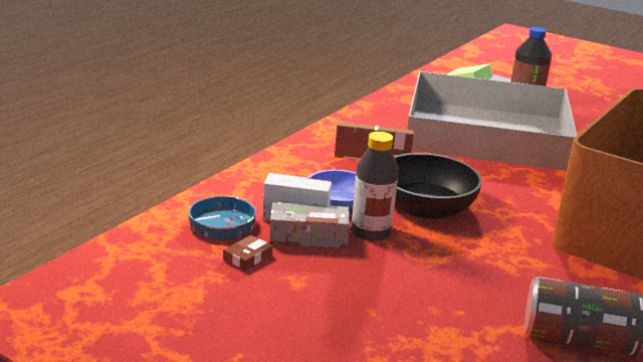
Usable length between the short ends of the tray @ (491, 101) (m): 0.260m
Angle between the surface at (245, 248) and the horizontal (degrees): 0°
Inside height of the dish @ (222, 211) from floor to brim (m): 0.017m
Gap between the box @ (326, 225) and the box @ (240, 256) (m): 0.017m
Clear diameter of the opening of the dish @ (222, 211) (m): 0.084m
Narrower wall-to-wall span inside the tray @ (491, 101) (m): 0.228m
